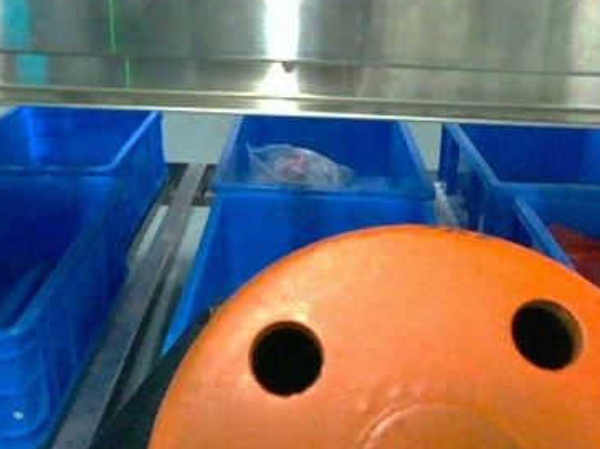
Q1. Tell me the distance between the camera and the surface at (103, 326).
(1) 47 centimeters
(2) 95 centimeters
(3) 192 centimeters
A1. (2)

Q2. How much distance separates the camera from the surface at (587, 428)?
(1) 5 centimeters
(2) 7 centimeters
(3) 16 centimeters
(4) 11 centimeters
A2. (2)

Q3. The surface at (28, 385) and the surface at (460, 149): which of them is farther from the lens?
(1) the surface at (28, 385)
(2) the surface at (460, 149)
A3. (2)

